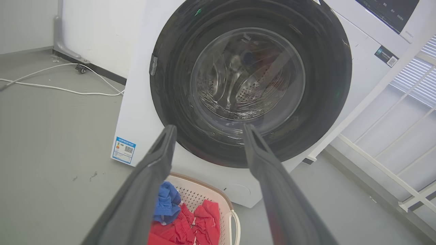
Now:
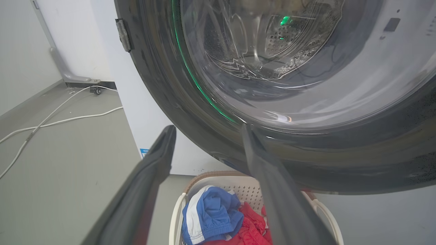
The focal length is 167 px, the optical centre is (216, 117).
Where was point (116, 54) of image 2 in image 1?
[139, 70]
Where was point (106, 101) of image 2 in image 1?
[87, 82]
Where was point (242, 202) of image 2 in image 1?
[181, 202]
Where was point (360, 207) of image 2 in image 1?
[264, 232]
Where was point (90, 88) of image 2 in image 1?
[76, 65]
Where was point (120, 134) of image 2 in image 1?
[93, 118]
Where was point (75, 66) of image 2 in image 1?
[71, 41]
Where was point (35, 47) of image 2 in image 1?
[44, 11]
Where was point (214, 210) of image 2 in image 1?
[162, 197]
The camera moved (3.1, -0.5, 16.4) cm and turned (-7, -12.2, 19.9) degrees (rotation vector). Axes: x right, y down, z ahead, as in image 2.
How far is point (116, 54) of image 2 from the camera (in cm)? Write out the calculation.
Same point in image 1: (139, 70)
Lens distortion: small
Without the rotation = (139, 70) rotated by (7, 12.2, -19.9) degrees = (163, 74)
Parallax in x = 163 − 116 = 47 px
Pixels from centre = 163 − 216 = -53 px
Depth = (focal length × move right − pixels from centre × move ahead) ÷ parallax = (167 × 3.1 − (-53) × 16.4) ÷ 47 = (517.7 − (-869.2)) ÷ 47 = 1386.9 ÷ 47 = 29.5 cm
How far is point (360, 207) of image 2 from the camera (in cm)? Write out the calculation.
Same point in image 1: (264, 232)
Lens distortion: too large to triangulate
Estimated depth ≈ 50.1 cm
